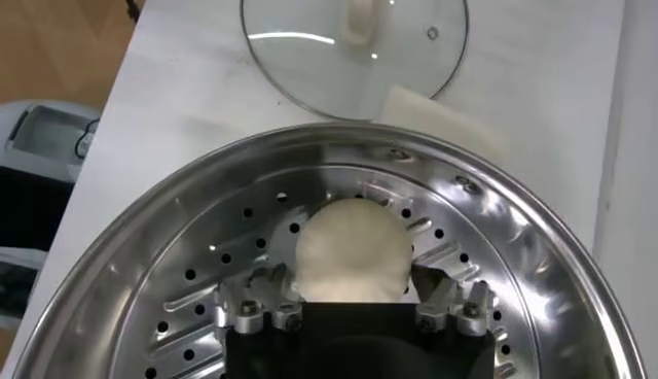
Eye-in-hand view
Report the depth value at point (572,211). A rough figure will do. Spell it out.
four hundred thirteen millimetres
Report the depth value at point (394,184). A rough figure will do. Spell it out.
two hundred forty-seven millimetres
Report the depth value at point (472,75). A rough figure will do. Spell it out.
four hundred twenty-four millimetres
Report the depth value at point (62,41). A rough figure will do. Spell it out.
one thousand ninety-three millimetres
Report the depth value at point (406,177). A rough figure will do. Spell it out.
two hundred forty-five millimetres
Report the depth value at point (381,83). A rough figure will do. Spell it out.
four hundred nine millimetres
